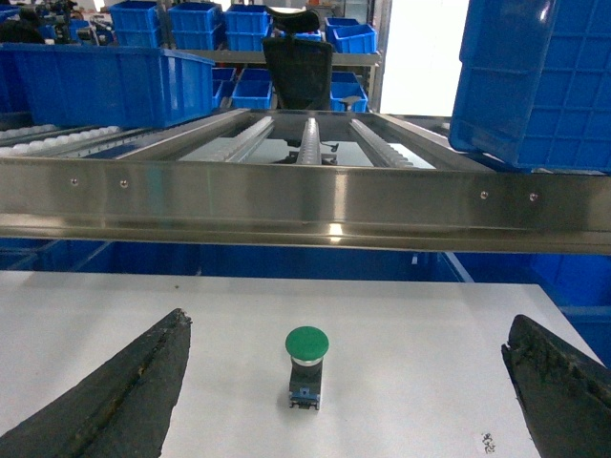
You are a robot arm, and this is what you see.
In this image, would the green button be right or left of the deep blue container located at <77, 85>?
Right.
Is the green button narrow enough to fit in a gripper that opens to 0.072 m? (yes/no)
Yes.
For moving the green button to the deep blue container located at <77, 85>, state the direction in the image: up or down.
Up.
